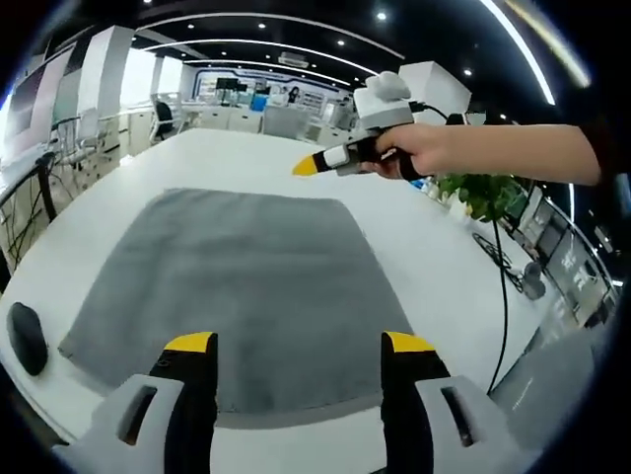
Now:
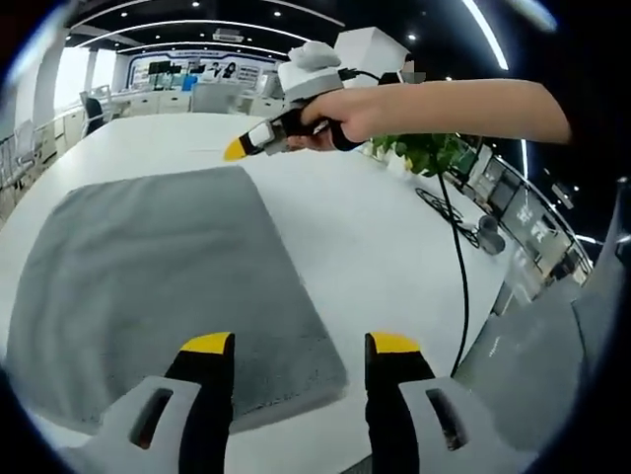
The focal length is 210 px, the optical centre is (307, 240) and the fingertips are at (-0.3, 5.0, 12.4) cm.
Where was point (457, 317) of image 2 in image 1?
[495, 352]
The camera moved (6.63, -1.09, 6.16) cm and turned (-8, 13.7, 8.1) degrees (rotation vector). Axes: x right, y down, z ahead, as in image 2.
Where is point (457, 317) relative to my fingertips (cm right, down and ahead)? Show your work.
In image 1: (495, 352)
Lens distortion: too large to triangulate
Depth ≈ 24.2 cm
Right of the camera ≈ 23.0 cm
Down from the camera ≈ 11.7 cm
Offset = (right, down, depth) − fingertips = (23.0, 11.7, 24.2) − (-0.3, 5.0, 12.4) = (23.3, 6.7, 11.8) cm
Between the fingers? no
